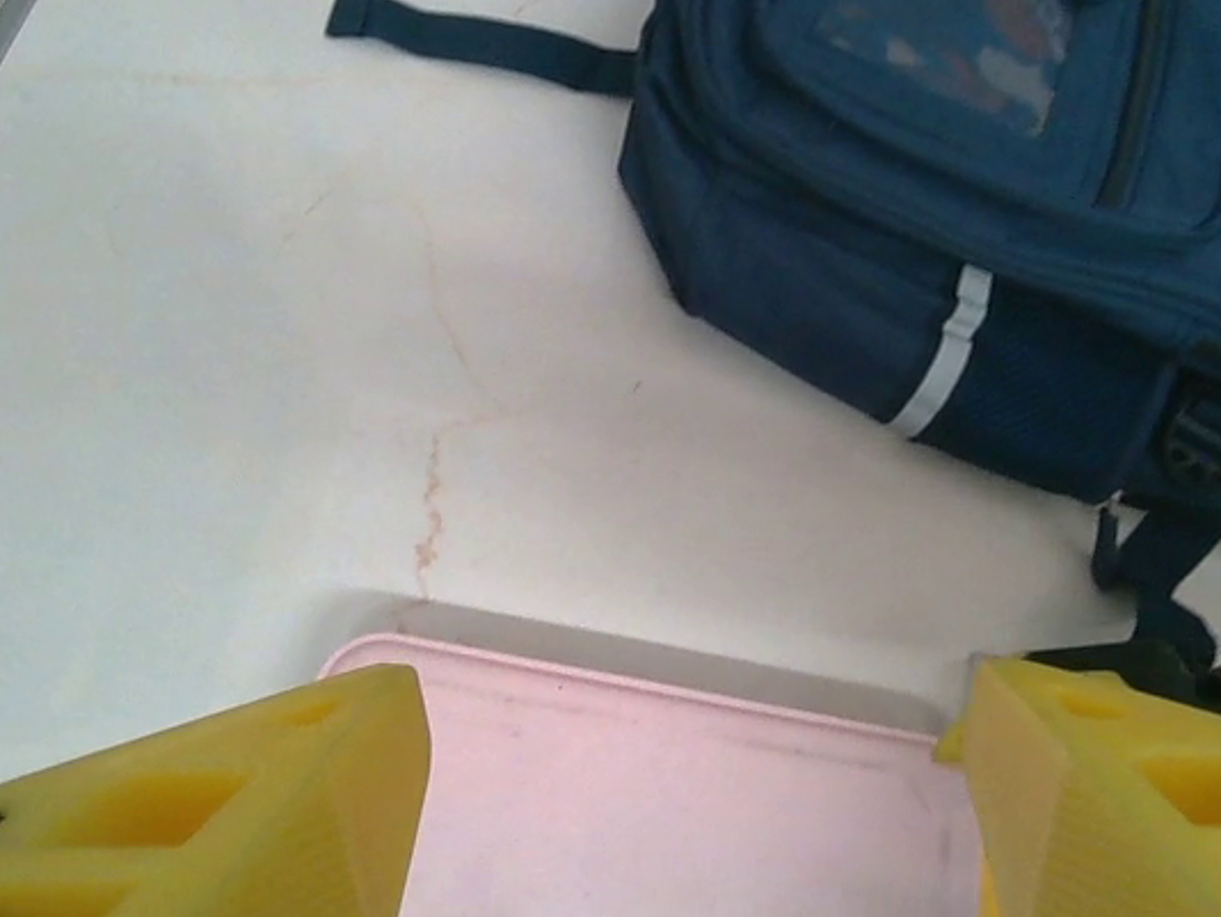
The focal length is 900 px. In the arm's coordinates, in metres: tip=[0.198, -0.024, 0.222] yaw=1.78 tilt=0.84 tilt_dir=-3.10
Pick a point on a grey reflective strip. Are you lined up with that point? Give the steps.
Grey reflective strip: pixel (972, 289)
Where the gripper would land, going straight down: (582, 720)
Error right in the picture ≈ 0.122 m
Error up in the picture ≈ 0.133 m
Picture right, in the arm's axes = (cos(yaw), sin(yaw)) = (cos(1.78), sin(1.78)) = (-0.208, 0.978)
Picture up, in the arm's axes = (-sin(yaw), cos(yaw)) = (-0.978, -0.208)
Move = error right · picture right + error up · picture up = 0.122 · (-0.208, 0.978) + 0.133 · (-0.978, -0.208) = (-0.155, 0.092) m
Target = tip + move = (0.198, -0.024) + (-0.155, 0.092) = (0.043, 0.068) m
Length of the move = √((-0.155)² + 0.092²) = 0.180 m
Lined up (within 0.02 m)? 0.180 ≥ 0.02, so no
